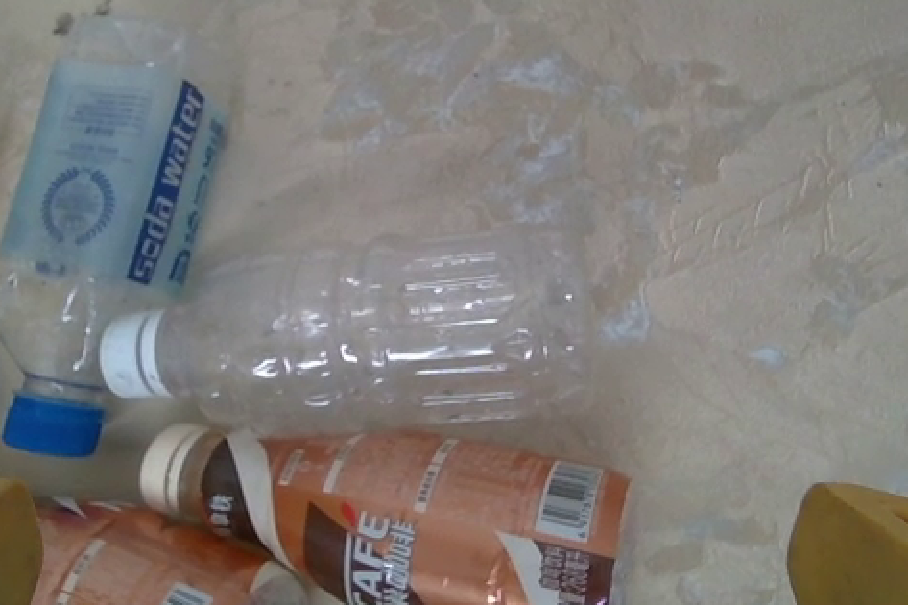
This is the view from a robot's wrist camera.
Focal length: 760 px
Question: To bring the blue-capped bottle at pixel <108, 206> into the middle of the view after focusing on the white-capped bottle at pixel <394, 331>, should I tell the operator to pan right or left?
Answer: Left.

Question: If this photo were flipped upside down, would the blue-capped bottle at pixel <108, 206> appear below the white-capped bottle at pixel <394, 331>?
Answer: Yes.

Question: So that the arms' paths don't cross, which object should the left-hand arm in the image handle, the blue-capped bottle at pixel <108, 206> or the white-capped bottle at pixel <394, 331>?
Answer: The blue-capped bottle.

